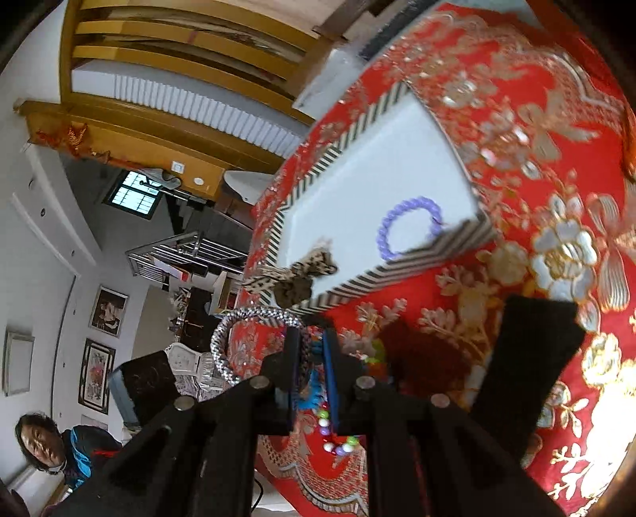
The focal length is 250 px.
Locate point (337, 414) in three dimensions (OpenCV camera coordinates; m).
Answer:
(0.010, 0.045, 0.067)

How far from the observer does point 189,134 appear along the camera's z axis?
1.09 m

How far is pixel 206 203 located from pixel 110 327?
2712mm

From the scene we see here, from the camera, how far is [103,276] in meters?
3.18

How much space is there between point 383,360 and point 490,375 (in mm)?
92

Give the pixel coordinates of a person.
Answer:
(44,449)

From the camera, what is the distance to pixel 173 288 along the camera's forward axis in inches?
137.91

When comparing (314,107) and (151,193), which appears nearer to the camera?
(314,107)

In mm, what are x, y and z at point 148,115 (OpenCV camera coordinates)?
(-896, -883, 940)

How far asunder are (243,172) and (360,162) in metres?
1.11

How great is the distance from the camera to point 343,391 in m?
0.07

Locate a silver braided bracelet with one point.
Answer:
[219, 350]

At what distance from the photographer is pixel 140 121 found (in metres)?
0.94

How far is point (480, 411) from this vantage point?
0.09 meters

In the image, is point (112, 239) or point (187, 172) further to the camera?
point (112, 239)

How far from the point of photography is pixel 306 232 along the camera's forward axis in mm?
392

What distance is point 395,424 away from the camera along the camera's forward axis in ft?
0.18

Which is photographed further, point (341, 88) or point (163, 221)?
point (163, 221)

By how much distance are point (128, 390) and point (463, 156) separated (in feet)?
1.17
